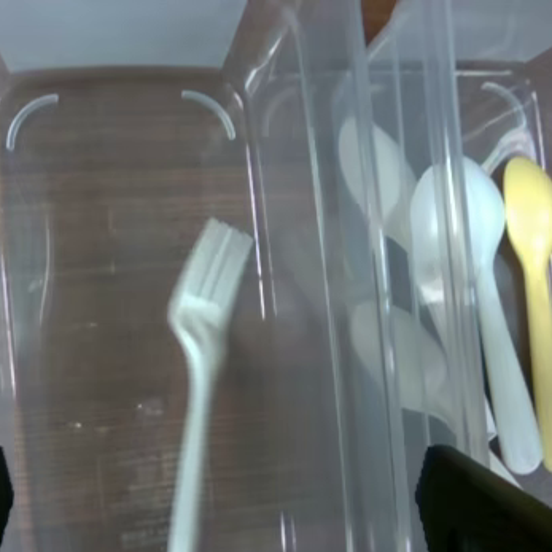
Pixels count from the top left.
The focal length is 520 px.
Input: Please estimate how far the spoon at (533, 207) lies ahead of the gripper tips along its pointing axis. Use cm. Roughly is fine. Tell me briefly.
Output: Close to 17 centimetres.
Input: In the left-right direction, how far is the spoon at (533, 207) from the fingers (cm)? Roughly is fine. Tell me briefly.
Output: Roughly 16 centimetres right.
